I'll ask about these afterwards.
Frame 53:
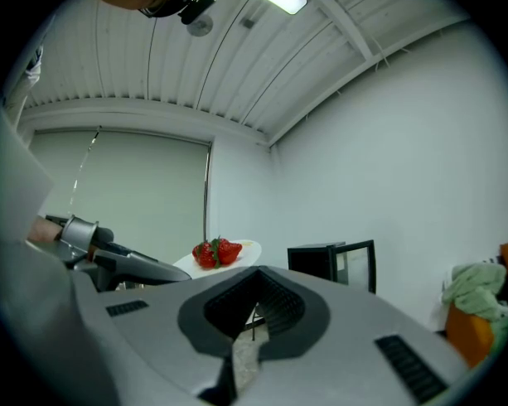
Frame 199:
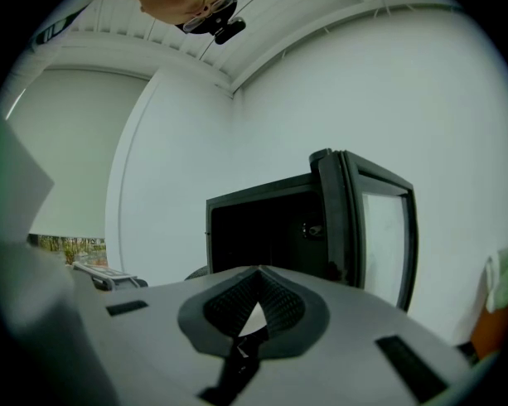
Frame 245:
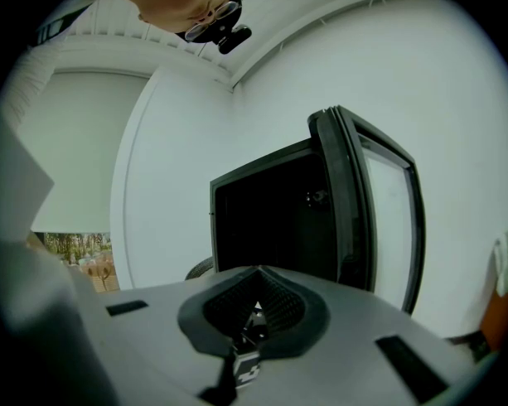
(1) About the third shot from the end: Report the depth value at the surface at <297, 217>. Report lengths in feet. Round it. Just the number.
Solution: 5
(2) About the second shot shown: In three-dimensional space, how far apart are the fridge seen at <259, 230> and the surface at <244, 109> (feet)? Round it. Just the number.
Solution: 5
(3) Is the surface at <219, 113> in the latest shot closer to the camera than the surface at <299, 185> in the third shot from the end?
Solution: Yep.
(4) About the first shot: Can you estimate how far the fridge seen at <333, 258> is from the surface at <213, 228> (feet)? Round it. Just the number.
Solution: 4
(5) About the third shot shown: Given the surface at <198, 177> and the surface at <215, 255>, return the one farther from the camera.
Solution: surface at <198, 177>
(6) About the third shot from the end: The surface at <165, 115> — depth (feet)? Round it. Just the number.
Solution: 4
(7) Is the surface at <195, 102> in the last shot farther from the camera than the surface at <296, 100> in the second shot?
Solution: Yep.
